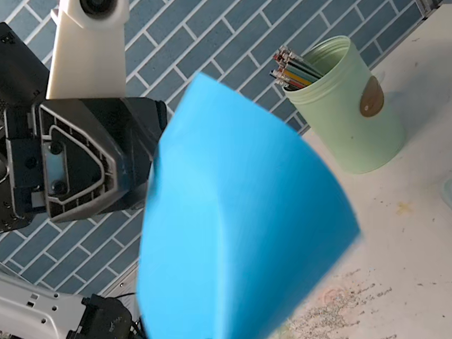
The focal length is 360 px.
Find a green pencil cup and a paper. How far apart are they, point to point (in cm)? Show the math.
Green pencil cup: at (343, 106), depth ≈ 46.3 cm
Paper: at (233, 271), depth ≈ 8.6 cm
Gap across the image ≈ 19.0 cm
Depth gap = 46.3 - 8.6 = 37.7 cm
Distance = sqrt(gap across the image^2 + depth gap^2) = sqrt(19.0^2 + 37.7^2) = 42.2 cm
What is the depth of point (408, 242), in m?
0.400
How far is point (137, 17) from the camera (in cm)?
64.4
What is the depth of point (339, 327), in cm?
39.0
